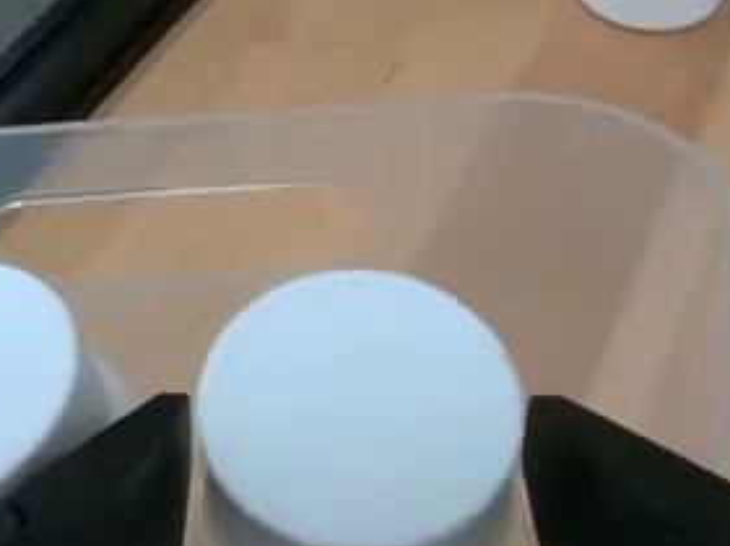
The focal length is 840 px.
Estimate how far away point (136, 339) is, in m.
0.185
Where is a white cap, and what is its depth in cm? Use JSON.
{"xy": [362, 401], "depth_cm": 9.4}
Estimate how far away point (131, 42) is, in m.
0.237
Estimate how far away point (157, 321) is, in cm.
18.7
